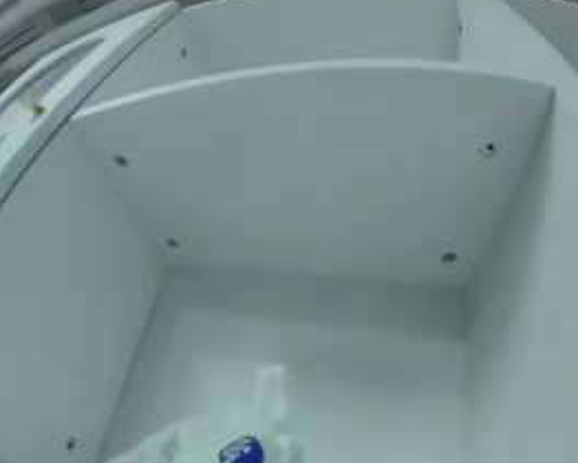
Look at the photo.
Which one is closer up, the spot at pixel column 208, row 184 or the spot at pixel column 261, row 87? The spot at pixel column 261, row 87.
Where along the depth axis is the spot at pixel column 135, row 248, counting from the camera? 37.4 cm.
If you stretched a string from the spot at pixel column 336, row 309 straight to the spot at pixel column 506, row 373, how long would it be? 18.3 cm.
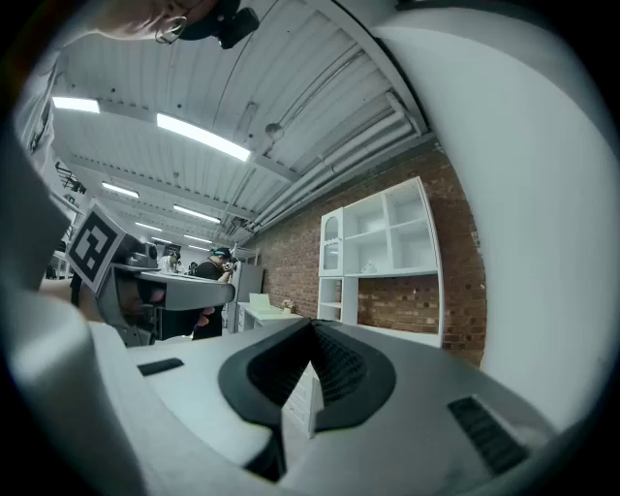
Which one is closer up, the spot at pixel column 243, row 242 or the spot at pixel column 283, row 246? The spot at pixel column 283, row 246.
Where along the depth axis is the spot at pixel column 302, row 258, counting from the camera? 218.6 cm.
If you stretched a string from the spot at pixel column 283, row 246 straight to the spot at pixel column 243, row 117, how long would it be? 213.0 cm.
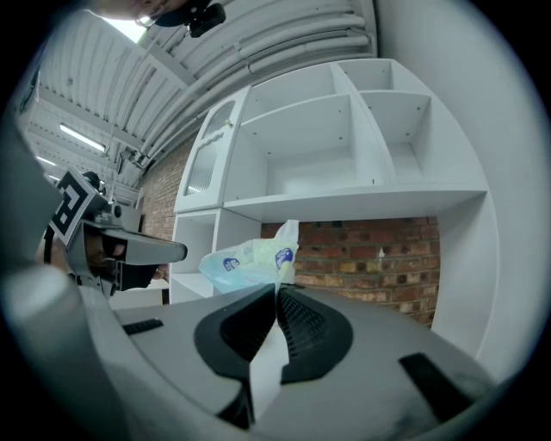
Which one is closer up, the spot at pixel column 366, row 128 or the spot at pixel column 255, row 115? The spot at pixel column 366, row 128.
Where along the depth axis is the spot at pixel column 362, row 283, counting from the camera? 40.9 cm.
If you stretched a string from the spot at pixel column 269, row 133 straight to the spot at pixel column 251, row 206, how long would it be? 31.5 cm.
